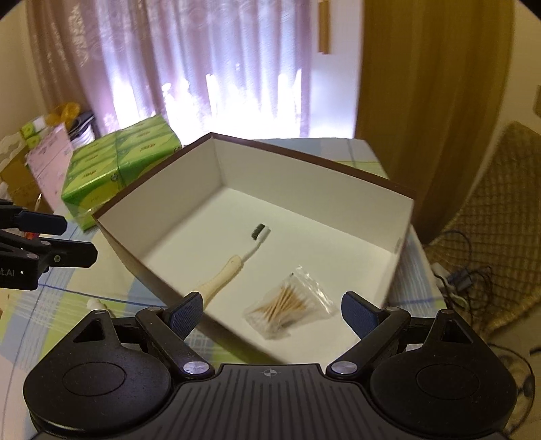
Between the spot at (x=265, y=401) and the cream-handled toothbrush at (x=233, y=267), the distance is 0.304 meters.
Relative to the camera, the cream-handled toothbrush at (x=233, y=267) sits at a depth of 0.345 meters.
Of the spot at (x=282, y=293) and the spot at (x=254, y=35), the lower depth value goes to the spot at (x=282, y=293).
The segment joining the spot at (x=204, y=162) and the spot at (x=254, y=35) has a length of 1.100 meters.
